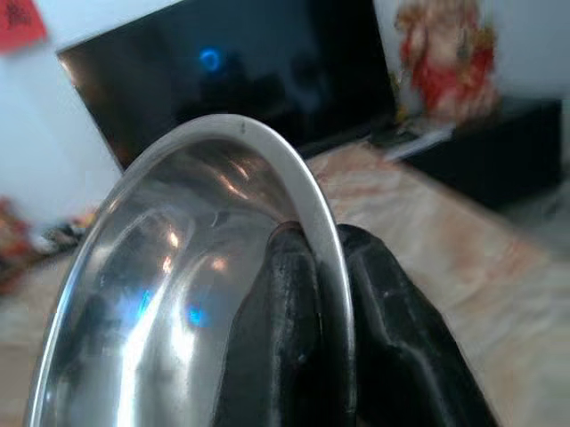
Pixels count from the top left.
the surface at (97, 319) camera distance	6.9 inches
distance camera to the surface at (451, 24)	43.2 inches
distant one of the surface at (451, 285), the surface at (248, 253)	the surface at (451, 285)
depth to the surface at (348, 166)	30.0 inches
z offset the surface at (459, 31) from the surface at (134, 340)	36.7 inches
